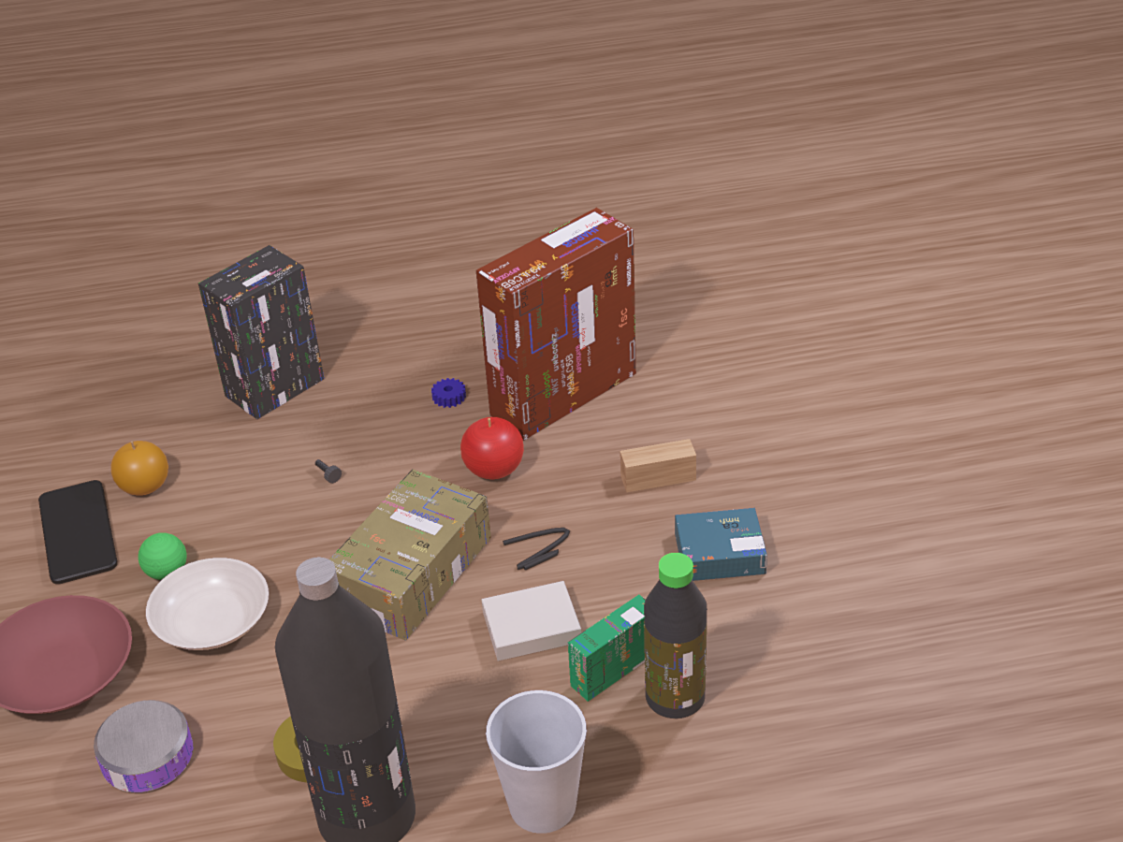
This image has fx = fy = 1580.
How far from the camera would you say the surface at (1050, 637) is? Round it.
The camera is 1.5 m from the surface at (1050, 637).
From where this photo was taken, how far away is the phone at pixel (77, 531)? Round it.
Estimated at 1.7 m.
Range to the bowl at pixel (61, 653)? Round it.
I'd estimate 1.6 m.
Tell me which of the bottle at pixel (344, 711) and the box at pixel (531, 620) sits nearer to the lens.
The bottle, I think.
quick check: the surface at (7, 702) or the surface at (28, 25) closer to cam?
The surface at (7, 702), I think.
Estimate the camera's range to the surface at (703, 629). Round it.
1.4 m from the camera.
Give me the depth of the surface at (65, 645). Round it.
1.6 m, roughly.
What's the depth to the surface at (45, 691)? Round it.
The surface at (45, 691) sits about 1.5 m away.
